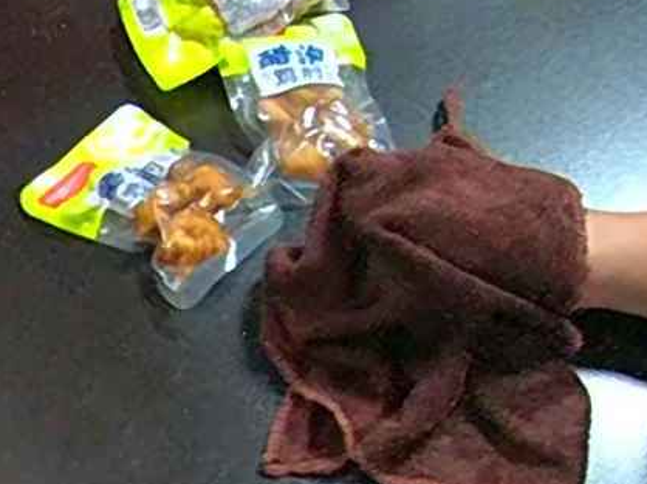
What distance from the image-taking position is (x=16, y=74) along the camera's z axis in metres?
0.589

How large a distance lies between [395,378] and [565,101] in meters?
0.207

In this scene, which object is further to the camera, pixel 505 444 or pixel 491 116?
pixel 491 116

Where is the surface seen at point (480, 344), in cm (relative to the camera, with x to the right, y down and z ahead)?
(6.6, 4.3, 36.5)

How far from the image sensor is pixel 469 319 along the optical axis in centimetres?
35.9

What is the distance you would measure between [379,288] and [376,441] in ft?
0.211

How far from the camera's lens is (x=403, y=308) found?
0.361 m

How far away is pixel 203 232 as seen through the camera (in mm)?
405

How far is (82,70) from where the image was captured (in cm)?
61.8

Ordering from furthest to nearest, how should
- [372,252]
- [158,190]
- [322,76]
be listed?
[322,76], [158,190], [372,252]

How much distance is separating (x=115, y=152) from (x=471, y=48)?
0.700ft

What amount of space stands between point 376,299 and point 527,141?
172mm

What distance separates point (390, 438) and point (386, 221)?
92 millimetres

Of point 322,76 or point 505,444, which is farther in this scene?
point 322,76

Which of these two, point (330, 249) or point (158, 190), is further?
point (158, 190)

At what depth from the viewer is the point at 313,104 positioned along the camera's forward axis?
45.4cm

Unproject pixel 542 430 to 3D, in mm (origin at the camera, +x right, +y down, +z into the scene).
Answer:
(93, 80, 372)

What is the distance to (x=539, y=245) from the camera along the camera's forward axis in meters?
0.350

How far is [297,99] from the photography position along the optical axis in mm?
457

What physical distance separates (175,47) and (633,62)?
0.257 meters

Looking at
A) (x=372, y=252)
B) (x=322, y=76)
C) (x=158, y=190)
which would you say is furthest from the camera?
(x=322, y=76)

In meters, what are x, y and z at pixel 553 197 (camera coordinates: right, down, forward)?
(0.095, -0.019, 0.363)

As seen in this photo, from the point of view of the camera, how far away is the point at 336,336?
1.233ft
